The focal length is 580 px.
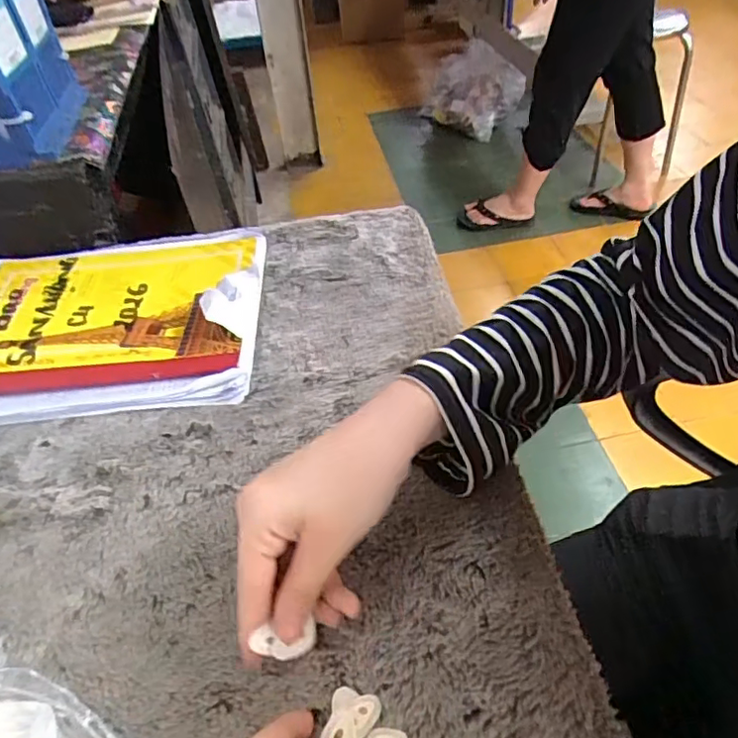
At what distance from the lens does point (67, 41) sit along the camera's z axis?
2.674ft

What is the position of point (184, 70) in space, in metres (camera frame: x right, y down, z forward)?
(-0.351, -0.570, 1.131)

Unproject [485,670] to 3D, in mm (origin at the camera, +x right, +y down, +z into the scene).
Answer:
(59, 150, 289)

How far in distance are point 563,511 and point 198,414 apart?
917mm

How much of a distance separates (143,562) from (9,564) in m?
0.084

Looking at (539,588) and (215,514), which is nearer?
(539,588)

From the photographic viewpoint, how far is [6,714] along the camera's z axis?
27.2 cm

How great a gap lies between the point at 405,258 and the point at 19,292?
35.3 centimetres

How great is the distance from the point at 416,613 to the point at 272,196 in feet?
6.446

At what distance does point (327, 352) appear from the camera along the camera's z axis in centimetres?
47.1

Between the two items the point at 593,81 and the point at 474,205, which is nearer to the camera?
the point at 593,81

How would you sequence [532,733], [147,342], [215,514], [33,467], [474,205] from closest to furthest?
[532,733], [215,514], [33,467], [147,342], [474,205]

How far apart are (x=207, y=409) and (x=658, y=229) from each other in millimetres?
331

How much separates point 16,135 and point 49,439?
297mm

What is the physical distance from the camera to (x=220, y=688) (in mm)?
301

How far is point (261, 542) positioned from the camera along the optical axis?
0.288 m

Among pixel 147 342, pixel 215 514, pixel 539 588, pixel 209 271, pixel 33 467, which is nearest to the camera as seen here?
pixel 539 588

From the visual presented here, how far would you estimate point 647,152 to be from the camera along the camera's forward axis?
68.38 inches

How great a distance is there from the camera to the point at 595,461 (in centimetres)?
117.7

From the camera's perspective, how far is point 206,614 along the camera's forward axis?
0.330m

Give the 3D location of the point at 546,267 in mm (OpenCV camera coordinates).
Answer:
(528, -300, 1730)

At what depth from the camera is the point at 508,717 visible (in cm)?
27.5

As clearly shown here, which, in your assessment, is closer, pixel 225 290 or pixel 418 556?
pixel 418 556
